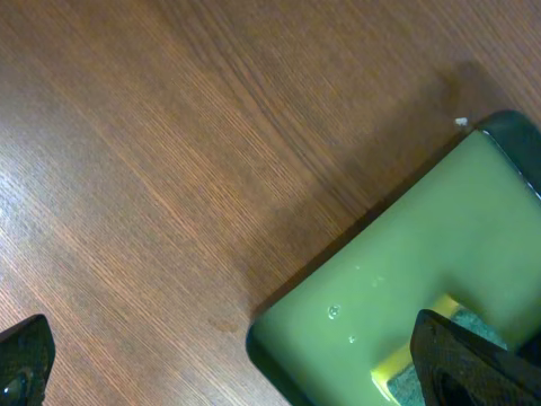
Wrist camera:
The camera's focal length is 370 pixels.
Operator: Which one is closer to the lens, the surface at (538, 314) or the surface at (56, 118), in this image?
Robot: the surface at (56, 118)
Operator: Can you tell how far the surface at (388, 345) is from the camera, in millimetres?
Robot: 313 millimetres
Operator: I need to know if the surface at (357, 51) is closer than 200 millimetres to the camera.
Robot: no
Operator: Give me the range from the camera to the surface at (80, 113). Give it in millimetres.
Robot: 276 millimetres
